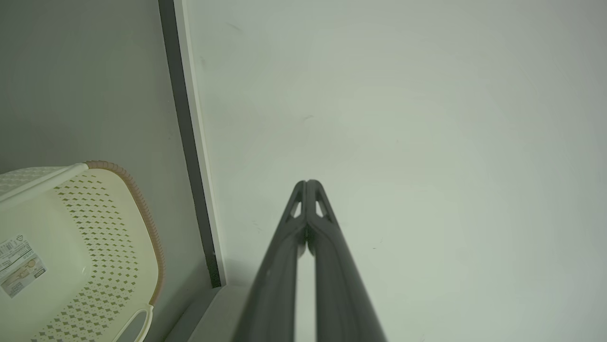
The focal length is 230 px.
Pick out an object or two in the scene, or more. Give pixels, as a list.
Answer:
- basket (109, 237)

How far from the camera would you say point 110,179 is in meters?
0.351
